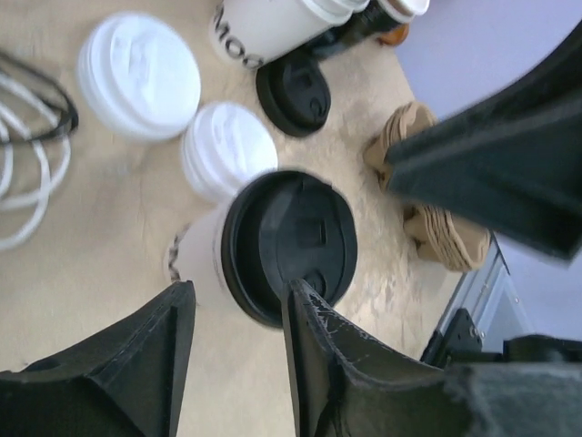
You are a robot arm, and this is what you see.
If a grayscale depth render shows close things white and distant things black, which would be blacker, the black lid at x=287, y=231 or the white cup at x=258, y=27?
The white cup
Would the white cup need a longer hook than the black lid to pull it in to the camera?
Yes
